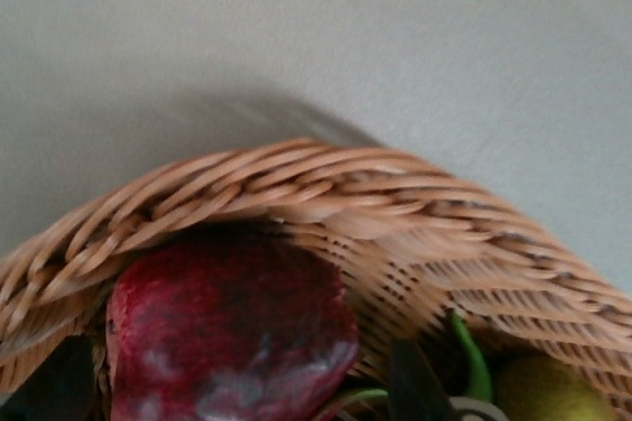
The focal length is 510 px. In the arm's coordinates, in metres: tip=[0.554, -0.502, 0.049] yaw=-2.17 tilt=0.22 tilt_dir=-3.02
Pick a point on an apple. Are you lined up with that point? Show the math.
Apple: pixel (224, 353)
Spot straight below the gripper: (240, 367)
Error right in the image ≈ -0.005 m
Error up in the image ≈ 0.020 m
Image right, in the arm's axes = (cos(yaw), sin(yaw)) = (cos(-2.17), sin(-2.17)) = (-0.564, -0.826)
Image up, in the arm's axes = (-sin(yaw), cos(yaw)) = (0.826, -0.564)
Move = error right × image right + error up × image up = -0.005 × (-0.564, -0.826) + 0.020 × (0.826, -0.564) = (0.019, -0.007) m
Target = tip + move = (0.554, -0.502) + (0.019, -0.007) = (0.573, -0.509) m
Length of the move = √(0.019² + (-0.007)²) = 0.02025 m
Lined up (within 0.02 m)? 0.02025 ≥ 0.02, so no
